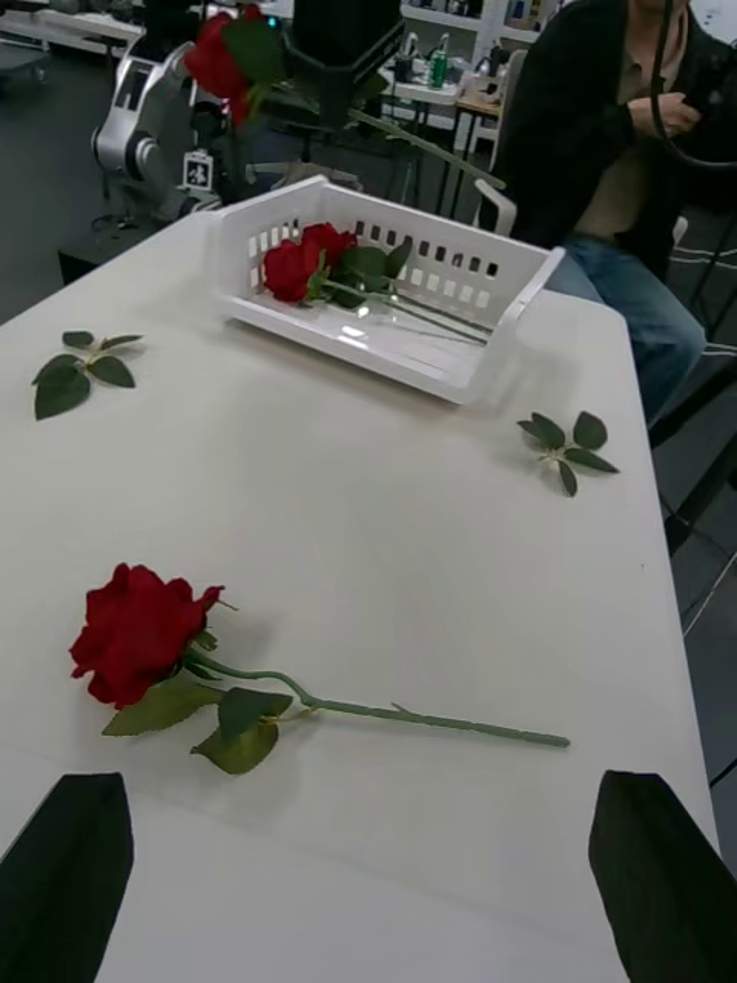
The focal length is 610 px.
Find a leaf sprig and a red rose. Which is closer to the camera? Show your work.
Leaf sprig: at (68, 380), depth ≈ 59.5 cm
Red rose: at (134, 633), depth ≈ 33.3 cm
Depths: 33.3 < 59.5
Answer: red rose
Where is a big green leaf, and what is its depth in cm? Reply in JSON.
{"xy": [172, 701], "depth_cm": 34.4}
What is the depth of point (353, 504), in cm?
52.8
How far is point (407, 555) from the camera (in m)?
0.493
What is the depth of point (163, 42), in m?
1.834
